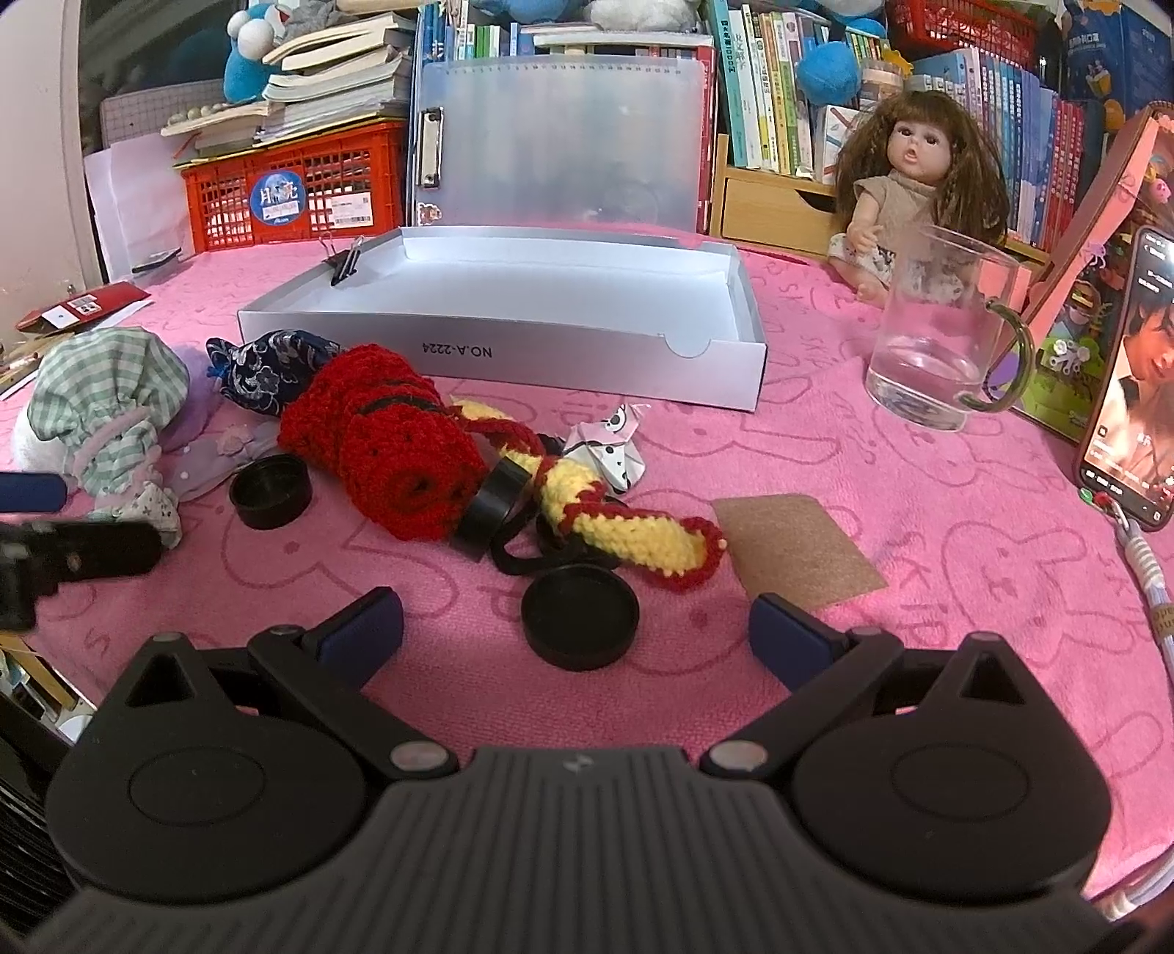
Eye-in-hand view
If I push the black round cap seen at (271,492) from its right side, will it move away from the centre or toward the centre of the photo?
A: away from the centre
B: toward the centre
Answer: A
In the camera image, which one lacks the other on its left side: the black round cap seen at (271,492) or the black lid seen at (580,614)?
A: the black lid
B: the black round cap
Answer: B
